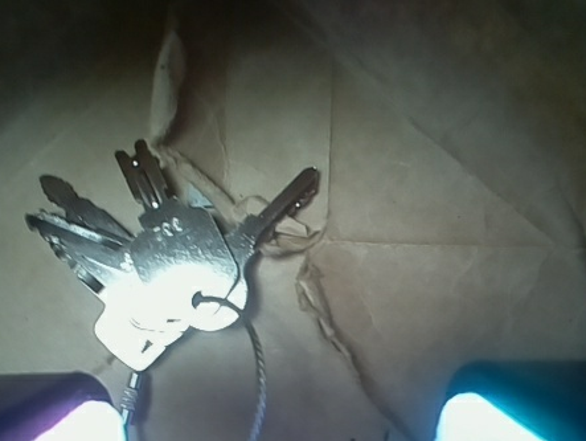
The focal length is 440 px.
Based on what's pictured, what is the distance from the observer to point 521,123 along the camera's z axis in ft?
0.353

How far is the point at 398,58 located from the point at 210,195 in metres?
0.060

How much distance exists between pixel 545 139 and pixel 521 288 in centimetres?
3.6

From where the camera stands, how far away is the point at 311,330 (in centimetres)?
10.8

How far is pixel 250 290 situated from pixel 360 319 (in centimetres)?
2.8

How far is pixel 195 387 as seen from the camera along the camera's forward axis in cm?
10.6

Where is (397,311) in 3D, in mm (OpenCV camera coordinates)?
(26, 22, 108)

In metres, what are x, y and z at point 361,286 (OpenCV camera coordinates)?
(0.017, 0.017, 0.110)

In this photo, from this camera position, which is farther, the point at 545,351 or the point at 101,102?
the point at 101,102

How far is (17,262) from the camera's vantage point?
0.114 metres

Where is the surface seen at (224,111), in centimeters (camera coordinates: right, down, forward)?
(-1.9, -3.0, 12.0)

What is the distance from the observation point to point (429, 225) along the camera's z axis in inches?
4.40

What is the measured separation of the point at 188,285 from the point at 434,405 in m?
0.066

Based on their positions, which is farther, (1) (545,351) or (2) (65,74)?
(2) (65,74)

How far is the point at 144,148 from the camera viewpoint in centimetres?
11.8

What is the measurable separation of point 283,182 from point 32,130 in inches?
2.93

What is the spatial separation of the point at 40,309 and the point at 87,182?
0.037 meters

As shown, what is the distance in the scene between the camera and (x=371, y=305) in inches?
4.29

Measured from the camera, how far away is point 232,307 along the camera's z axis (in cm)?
10.7

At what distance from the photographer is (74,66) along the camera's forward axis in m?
0.123
